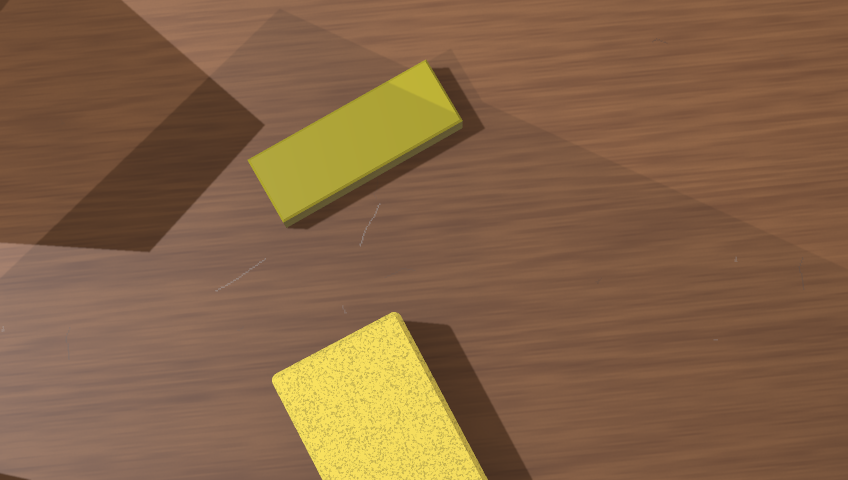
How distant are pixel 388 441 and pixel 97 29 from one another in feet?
0.71

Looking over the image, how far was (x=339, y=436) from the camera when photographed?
0.62m

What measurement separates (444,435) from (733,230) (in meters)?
0.15

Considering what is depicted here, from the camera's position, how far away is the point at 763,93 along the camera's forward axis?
674mm

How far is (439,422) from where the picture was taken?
2.038 ft

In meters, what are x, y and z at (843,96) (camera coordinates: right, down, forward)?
(0.176, -0.060, 0.674)

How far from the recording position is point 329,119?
25.88 inches

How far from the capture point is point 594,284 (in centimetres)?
66.3

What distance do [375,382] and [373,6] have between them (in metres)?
0.16

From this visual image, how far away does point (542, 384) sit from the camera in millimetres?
657

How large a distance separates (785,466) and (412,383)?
0.517 ft

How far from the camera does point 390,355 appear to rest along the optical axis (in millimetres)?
625

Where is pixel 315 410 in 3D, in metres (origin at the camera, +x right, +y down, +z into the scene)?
(-0.042, 0.066, 0.622)

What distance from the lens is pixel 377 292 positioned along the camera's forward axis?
663mm

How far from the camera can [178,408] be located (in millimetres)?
656

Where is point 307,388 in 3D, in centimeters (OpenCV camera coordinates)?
(-4.5, 5.8, 62.3)

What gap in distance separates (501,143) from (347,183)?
0.07 m

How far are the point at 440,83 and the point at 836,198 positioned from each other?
6.73 inches

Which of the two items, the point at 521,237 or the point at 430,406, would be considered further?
the point at 521,237

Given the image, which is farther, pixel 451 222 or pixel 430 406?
pixel 451 222
